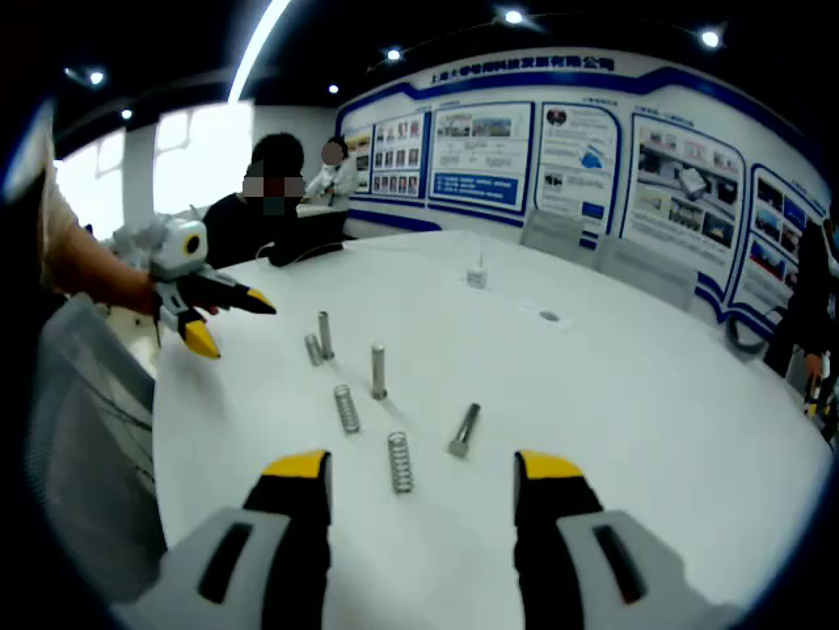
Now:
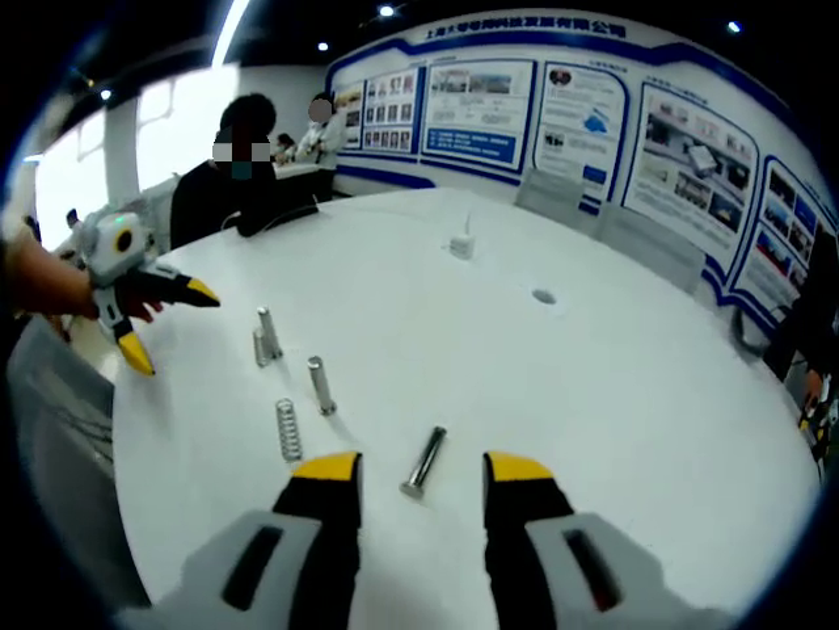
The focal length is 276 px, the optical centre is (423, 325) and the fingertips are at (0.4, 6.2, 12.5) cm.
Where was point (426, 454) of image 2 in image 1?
[468, 420]
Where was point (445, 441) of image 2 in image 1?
[478, 417]
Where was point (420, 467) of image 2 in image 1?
[466, 428]
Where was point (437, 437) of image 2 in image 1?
[474, 411]
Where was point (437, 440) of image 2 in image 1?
[474, 413]
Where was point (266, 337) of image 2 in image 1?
[321, 341]
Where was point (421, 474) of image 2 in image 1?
[467, 433]
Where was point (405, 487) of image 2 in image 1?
[452, 444]
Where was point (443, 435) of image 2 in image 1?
[478, 410]
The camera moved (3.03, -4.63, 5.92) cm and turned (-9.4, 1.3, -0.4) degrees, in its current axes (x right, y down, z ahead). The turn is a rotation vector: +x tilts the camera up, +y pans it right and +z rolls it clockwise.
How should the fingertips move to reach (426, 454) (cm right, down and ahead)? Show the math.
Match in image 1: (468, 420)
Lens distortion: small
With the camera's turn undone = (468, 420) rotated by (9.4, -1.3, 0.4) degrees = (459, 372)
Shift in y = 372 - 454 = -82 px
Pixels from centre = 372 - 325 = 47 px
Depth = (focal length × move down - pixels from centre × move ahead) / shift = (276 × (-4.63) - 47 × 5.92) / (-82) = (-1277.88 - 278.24) / (-82) = -1556.12 / (-82) = 19.0 cm
Right of the camera ≈ 0.2 cm
Down from the camera ≈ 9.7 cm
Offset = (right, down, depth) - fingertips = (0.2, 9.7, 19.0) - (0.4, 6.2, 12.5) = (-0.2, 3.5, 6.5) cm
Between the fingers? no
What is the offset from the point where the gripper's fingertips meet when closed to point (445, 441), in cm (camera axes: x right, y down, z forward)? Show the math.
Match in image 1: (478, 417)
Lens distortion: small
With the camera's turn undone = (478, 417) rotated by (9.4, -1.3, 0.4) degrees = (469, 369)
Shift in y = 369 - 441 = -72 px
Pixels from centre = 369 - 325 = 44 px
Depth = (focal length × move down - pixels from centre × move ahead) / shift = (276 × (-4.63) - 44 × 5.92) / (-72) = (-1277.88 - 260.48) / (-72) = -1538.36 / (-72) = 21.4 cm
Right of the camera ≈ 1.8 cm
Down from the camera ≈ 9.7 cm
Offset = (right, down, depth) - fingertips = (1.8, 9.7, 21.4) - (0.4, 6.2, 12.5) = (1.4, 3.5, 8.9) cm
Between the fingers? no
